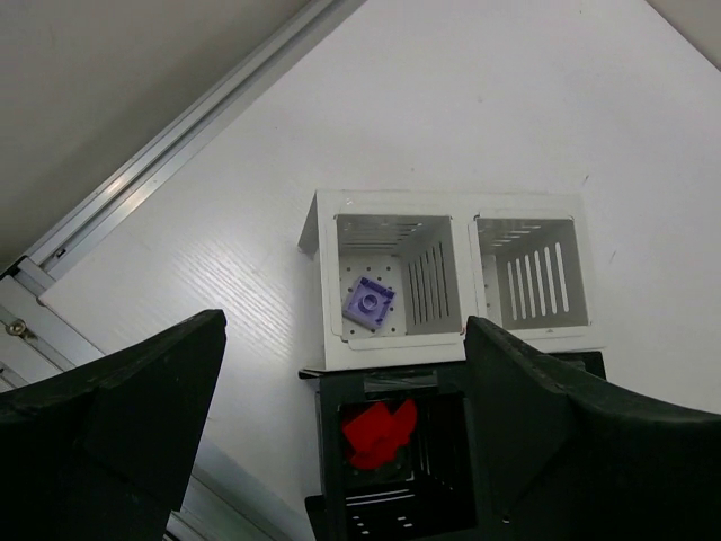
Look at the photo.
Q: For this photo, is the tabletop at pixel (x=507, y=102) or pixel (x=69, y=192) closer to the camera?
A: pixel (x=69, y=192)
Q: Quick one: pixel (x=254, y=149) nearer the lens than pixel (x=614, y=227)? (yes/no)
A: yes
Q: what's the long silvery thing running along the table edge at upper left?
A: It's a metal rail, probably an aluminum profile.
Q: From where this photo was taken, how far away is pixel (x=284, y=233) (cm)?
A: 38.7
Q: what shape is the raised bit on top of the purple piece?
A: It's round, like a short ring or stud.
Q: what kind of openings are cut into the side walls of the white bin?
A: The side walls have rows of long narrow slots.
